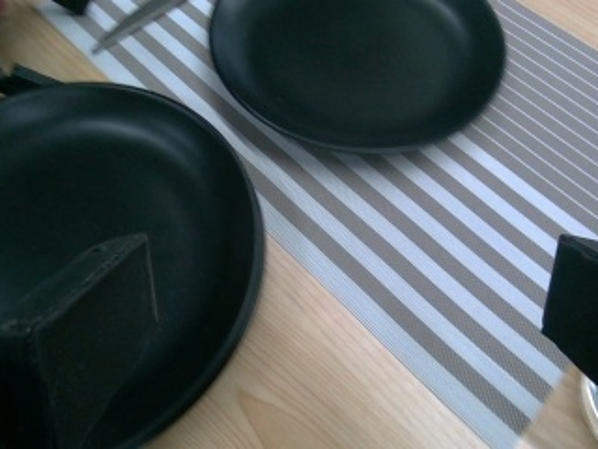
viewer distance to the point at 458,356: 8.9 in
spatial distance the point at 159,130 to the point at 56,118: 2.5 in
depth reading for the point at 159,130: 9.9 in
